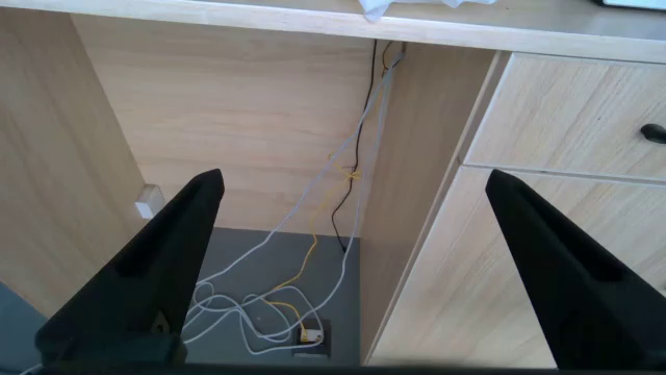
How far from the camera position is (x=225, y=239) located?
48.89 inches

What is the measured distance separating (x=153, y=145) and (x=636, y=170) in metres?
1.074

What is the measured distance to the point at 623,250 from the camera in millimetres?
466

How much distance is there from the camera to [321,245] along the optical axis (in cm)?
123.3

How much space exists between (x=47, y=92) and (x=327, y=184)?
704mm

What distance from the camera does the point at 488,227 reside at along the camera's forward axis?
444 millimetres

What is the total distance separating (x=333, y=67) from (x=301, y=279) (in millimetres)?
674

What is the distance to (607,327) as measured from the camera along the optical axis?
7.5 cm

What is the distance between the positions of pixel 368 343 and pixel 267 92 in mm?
673

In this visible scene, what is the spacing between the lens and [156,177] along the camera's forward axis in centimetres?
112.3

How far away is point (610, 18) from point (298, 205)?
962mm

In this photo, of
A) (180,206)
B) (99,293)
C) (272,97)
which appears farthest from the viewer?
(272,97)

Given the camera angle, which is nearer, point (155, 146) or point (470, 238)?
point (470, 238)

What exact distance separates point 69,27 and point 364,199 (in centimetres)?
85.1

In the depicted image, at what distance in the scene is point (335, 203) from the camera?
114.8 centimetres

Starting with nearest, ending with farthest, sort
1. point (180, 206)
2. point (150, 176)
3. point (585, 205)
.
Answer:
point (180, 206)
point (585, 205)
point (150, 176)

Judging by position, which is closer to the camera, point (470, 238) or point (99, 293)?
point (99, 293)

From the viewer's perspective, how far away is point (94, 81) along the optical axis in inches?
34.06

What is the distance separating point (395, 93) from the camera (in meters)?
0.770

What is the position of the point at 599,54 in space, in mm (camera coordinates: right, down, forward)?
(211, -111, 278)

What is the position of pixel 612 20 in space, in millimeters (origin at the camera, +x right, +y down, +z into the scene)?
(231, -145, 292)

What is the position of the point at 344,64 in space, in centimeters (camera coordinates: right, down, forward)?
(2.8, -30.3, 81.0)
